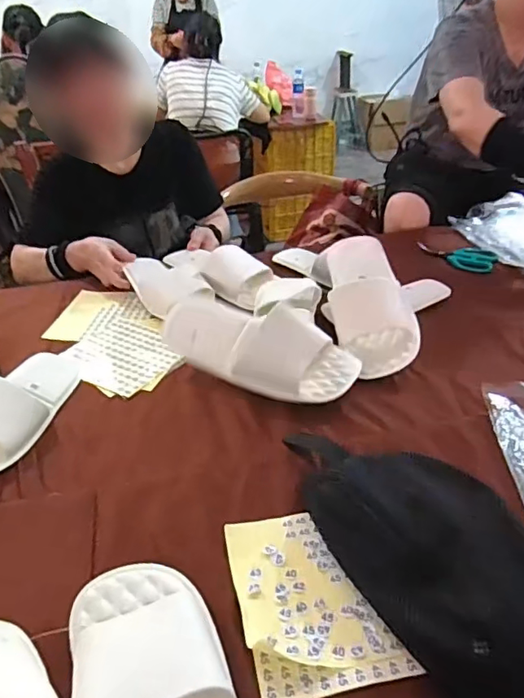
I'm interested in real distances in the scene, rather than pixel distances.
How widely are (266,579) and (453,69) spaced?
3.557ft

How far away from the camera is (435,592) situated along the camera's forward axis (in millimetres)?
441

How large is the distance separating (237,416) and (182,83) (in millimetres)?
2021

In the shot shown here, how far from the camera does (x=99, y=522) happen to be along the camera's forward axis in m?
0.56

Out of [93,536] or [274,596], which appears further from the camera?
[93,536]

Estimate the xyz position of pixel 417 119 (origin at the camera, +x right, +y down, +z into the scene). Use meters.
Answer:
(0.384, -0.567, 1.325)

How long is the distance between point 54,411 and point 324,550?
397 millimetres

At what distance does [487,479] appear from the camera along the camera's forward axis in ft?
1.90

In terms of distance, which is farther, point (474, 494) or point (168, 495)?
point (168, 495)

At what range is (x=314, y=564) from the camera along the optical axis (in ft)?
1.67

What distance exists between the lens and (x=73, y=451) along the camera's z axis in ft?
2.15

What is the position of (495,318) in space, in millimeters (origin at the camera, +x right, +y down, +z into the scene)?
(375, -49, 861)

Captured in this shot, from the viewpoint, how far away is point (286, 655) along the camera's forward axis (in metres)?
0.43

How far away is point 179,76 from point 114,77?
4.176 ft

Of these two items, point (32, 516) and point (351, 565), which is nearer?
point (351, 565)

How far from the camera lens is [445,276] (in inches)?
38.12

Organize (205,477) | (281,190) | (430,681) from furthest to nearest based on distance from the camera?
1. (281,190)
2. (205,477)
3. (430,681)

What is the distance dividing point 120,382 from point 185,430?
0.15 m

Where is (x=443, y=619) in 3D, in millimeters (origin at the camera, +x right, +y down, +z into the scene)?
(145, 216, 428)

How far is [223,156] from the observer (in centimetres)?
227.6

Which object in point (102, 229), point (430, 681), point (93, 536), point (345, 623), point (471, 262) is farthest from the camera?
point (102, 229)

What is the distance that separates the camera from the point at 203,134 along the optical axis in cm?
226.1

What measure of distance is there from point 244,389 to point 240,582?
28.5 cm
